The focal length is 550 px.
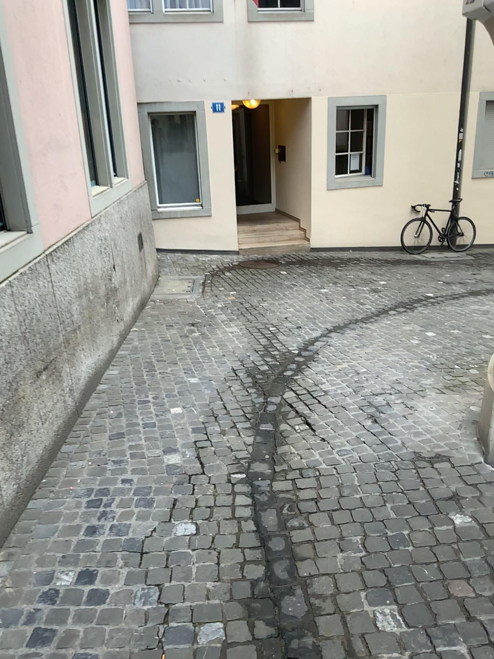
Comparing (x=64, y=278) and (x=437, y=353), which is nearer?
(x=64, y=278)

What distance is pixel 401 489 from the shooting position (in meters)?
2.79

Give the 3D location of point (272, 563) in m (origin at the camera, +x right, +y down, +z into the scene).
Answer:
(0.11, 1.03, 2.33)

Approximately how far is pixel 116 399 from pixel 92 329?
1.94ft

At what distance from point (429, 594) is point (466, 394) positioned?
7.17 ft

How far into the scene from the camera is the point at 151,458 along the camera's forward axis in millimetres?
3223

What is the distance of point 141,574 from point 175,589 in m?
0.17

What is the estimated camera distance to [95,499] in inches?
110

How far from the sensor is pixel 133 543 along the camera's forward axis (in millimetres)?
2467

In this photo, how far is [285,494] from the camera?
2.83 metres

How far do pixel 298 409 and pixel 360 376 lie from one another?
79 cm

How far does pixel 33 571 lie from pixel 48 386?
111 cm

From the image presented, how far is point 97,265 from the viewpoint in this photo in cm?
455

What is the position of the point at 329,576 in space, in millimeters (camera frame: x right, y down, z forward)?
(339, 1033, 2225)

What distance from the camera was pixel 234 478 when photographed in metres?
3.01

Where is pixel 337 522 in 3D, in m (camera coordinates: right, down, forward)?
(0.43, 0.94, 2.56)

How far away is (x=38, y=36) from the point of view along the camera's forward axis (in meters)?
3.51

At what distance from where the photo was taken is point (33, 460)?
2.74 m

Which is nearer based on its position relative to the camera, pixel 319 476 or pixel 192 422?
pixel 319 476

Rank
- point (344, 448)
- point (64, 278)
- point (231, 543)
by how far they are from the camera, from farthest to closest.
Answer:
1. point (64, 278)
2. point (344, 448)
3. point (231, 543)

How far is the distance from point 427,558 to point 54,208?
297 cm

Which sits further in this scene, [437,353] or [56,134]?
[437,353]

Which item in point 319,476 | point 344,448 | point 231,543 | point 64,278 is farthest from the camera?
point 64,278
